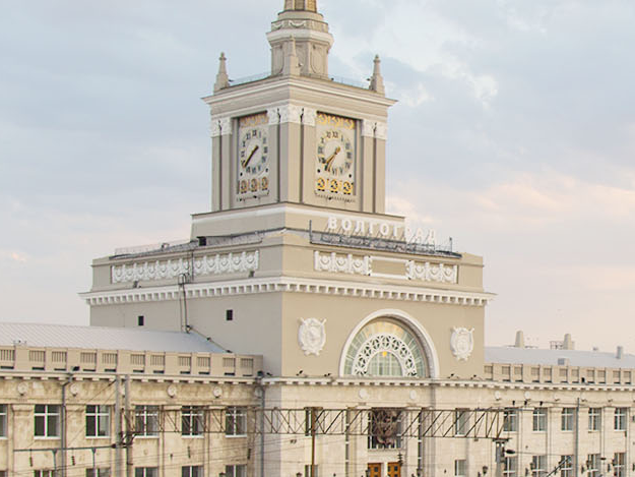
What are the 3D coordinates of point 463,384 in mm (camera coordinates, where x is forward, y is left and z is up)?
(75531, -8580, -8597)

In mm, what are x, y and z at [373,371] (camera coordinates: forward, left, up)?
(72610, -3145, -7470)

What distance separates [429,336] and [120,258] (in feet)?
62.7

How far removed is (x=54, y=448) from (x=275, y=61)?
28418mm

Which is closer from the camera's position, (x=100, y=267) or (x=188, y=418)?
(x=188, y=418)

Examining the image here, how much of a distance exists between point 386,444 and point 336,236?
12.0 meters

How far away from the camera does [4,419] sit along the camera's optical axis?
5975 centimetres

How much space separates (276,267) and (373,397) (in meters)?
9.23

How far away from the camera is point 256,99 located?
77.4 metres

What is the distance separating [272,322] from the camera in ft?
224

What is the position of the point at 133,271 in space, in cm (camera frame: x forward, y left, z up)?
(7820, 1083, -194)

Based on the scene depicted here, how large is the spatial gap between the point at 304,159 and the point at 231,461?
1847cm

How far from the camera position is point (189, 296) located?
74.0 metres

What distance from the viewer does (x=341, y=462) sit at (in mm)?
69553

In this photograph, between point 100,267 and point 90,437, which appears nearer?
point 90,437

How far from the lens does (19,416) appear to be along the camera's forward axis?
2361 inches

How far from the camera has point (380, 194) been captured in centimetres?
7933

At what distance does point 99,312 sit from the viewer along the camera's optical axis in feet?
260

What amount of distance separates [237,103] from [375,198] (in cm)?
1009

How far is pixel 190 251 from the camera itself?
7408cm

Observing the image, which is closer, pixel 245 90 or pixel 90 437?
pixel 90 437
